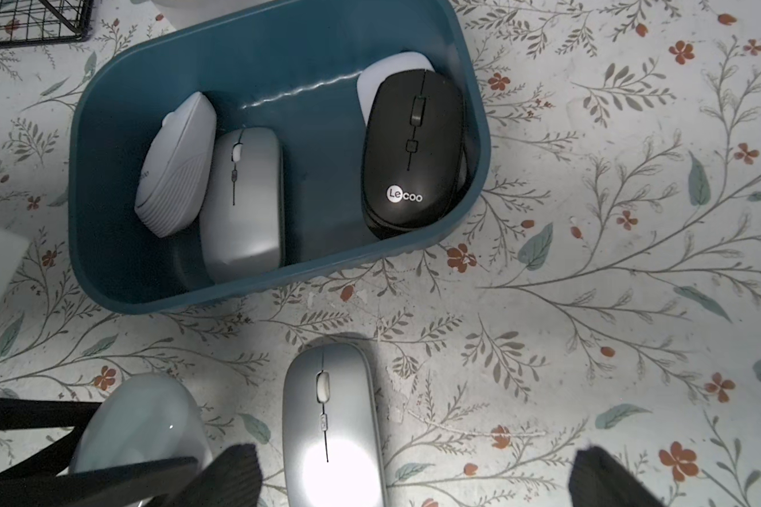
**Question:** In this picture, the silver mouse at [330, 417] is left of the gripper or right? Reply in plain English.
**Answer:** To line up with the silver mouse at [330, 417], the gripper must shift left.

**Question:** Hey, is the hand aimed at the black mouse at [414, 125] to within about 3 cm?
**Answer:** no

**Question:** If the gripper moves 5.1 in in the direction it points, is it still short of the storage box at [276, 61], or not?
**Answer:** yes

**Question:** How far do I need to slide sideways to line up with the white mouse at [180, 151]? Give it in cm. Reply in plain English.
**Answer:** Laterally, the white mouse at [180, 151] lies away from the gripper tips by 15.3 cm to the left.

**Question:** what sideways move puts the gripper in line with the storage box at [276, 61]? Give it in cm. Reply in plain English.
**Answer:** Measured left/right from the fingertips, the storage box at [276, 61] sits 10.4 cm to the left.

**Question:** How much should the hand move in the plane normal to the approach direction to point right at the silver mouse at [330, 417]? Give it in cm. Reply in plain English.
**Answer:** To line the gripper up with the silver mouse at [330, 417] in its own frame, it should move 5.3 cm to the left and 9.3 cm down.

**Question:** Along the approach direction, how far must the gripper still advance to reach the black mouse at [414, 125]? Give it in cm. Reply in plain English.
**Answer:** For the fingertips to be even with the black mouse at [414, 125], the arm must advance 16.2 cm.

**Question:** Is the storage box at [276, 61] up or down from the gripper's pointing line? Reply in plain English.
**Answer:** In the gripper's own frame, pointing straight at the storage box at [276, 61] requires the gripper to move up.

